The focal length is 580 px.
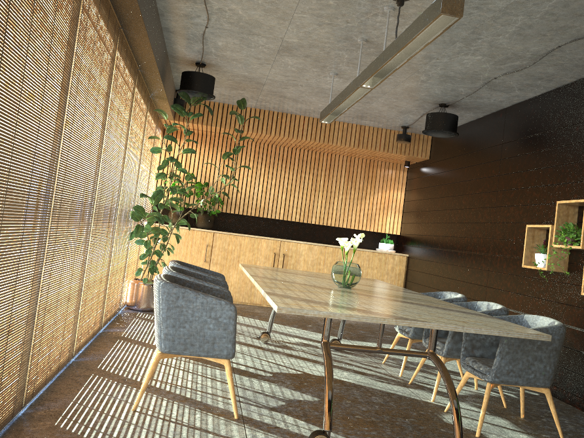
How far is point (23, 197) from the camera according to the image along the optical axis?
3.23 meters

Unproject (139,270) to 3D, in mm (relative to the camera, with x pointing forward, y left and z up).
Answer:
(8455, 2216, -749)

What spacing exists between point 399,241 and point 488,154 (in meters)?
3.66

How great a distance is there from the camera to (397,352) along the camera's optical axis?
4.38 metres

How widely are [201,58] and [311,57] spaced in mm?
1565

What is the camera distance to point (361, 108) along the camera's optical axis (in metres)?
9.16

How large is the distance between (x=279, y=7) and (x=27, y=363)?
375 centimetres

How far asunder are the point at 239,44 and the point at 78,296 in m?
3.41

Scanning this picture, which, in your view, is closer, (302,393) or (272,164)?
(302,393)

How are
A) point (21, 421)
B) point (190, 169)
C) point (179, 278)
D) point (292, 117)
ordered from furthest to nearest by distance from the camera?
point (190, 169), point (292, 117), point (179, 278), point (21, 421)

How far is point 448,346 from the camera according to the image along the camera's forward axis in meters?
5.42

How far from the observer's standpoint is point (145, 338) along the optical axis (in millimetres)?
6636

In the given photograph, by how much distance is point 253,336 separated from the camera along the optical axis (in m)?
7.59

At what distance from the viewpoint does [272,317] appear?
23.3 feet

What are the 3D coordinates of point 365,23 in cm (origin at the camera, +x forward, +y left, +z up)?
(561, -72, 190)

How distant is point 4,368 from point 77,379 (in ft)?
4.79

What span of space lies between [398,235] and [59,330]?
8284mm

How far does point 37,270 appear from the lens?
12.2ft

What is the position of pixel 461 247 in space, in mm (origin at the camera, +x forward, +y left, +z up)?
(8844, -2592, -439)

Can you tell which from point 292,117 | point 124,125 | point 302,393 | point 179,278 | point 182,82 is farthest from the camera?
point 292,117

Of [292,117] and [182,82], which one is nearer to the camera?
[182,82]

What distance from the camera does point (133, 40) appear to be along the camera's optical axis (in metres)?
5.70

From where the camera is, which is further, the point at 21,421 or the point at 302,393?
the point at 302,393
